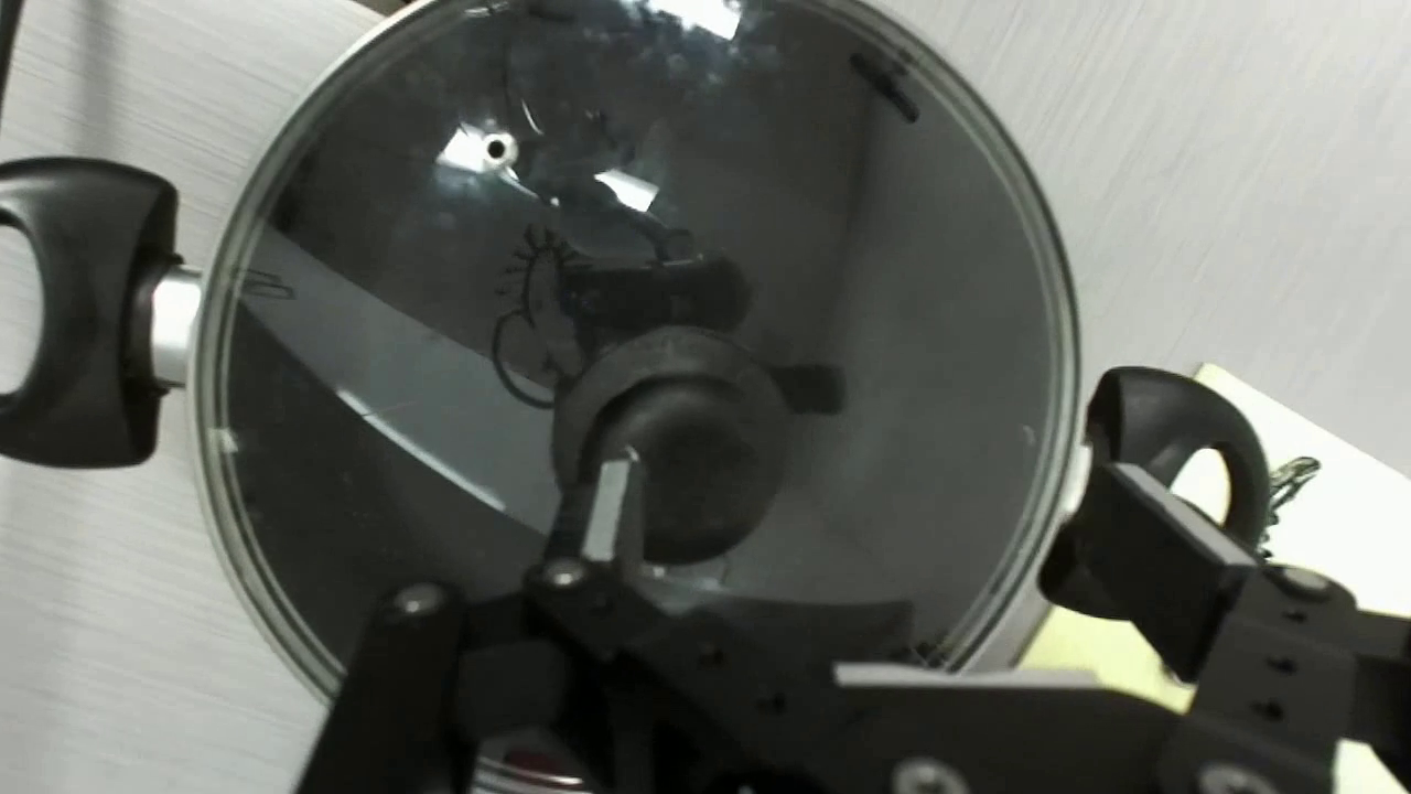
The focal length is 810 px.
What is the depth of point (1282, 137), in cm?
35.0
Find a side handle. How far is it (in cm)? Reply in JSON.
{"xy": [83, 308], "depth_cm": 20.7}
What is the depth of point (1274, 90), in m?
0.34
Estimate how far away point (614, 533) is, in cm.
12.7
